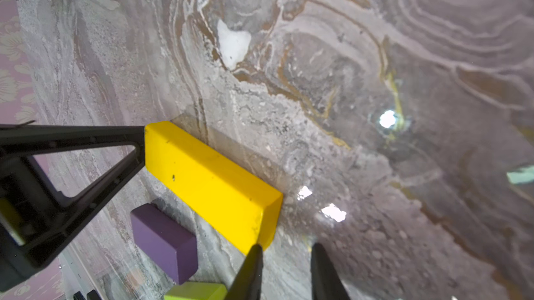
wrist-cam fingertip alignment to the long yellow block at (212, 184) (inches; positive means right and up):
[-1.4, 0.8]
the purple block at (163, 242) left or right of hand:
left
camera-to-purple block at (163, 242) distance (inches):
5.7
